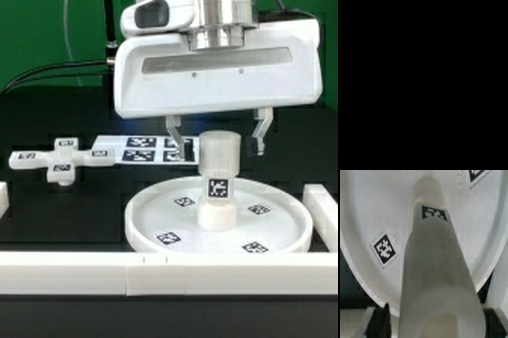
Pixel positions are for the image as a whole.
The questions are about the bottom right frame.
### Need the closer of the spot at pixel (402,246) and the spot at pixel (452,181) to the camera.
the spot at pixel (452,181)

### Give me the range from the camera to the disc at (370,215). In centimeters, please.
roughly 13.9 cm

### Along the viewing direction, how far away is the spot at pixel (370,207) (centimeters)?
roughly 13.6 cm

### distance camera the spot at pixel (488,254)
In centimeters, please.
roughly 16.1 cm

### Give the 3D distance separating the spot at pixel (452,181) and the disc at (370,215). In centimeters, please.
roughly 9.8 cm

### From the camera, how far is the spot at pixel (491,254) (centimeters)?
roughly 15.7 cm

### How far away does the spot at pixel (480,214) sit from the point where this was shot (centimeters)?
roughly 15.0 cm

